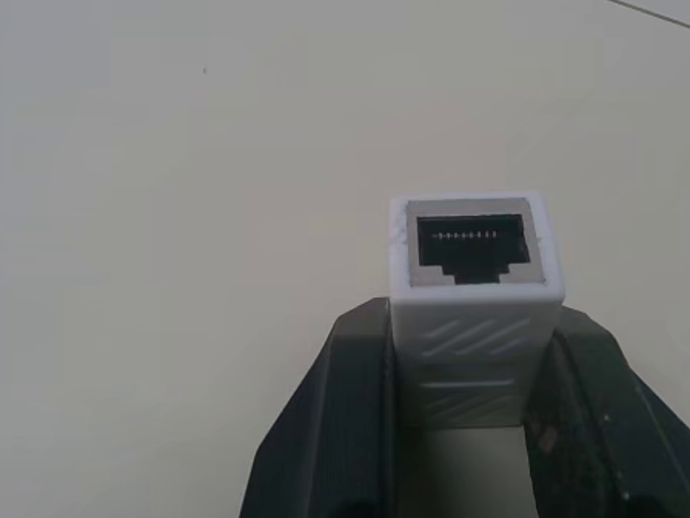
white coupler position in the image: (473,295)
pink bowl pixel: No pink bowl in view.
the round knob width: Round knob not found.
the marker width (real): Not in frame.
